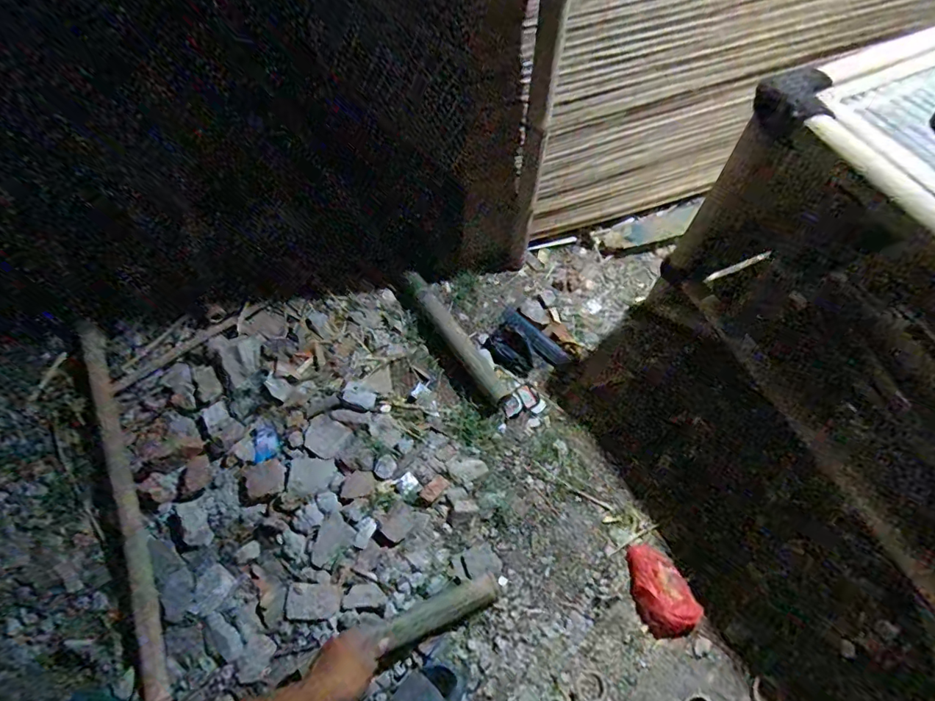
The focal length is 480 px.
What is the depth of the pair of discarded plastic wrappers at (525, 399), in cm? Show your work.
Edge pixels: (498, 403), (546, 403)
Physical span ≈ 15.7 cm
Span in the image = 546 - 498 = 48 px
Distance from the camera = focal length × physical span / span in the image = 480 × 15.7 / 48 = 157.0 cm
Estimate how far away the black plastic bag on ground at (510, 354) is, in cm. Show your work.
Edge pixels: (490, 333), (531, 370)
Physical span ≈ 20.1 cm
Span in the image = √((531 - 490)² + (370 - 333)²) = 55 px
Distance from the camera = focal length × physical span / span in the image = 480 × 20.1 / 55 = 175.4 cm
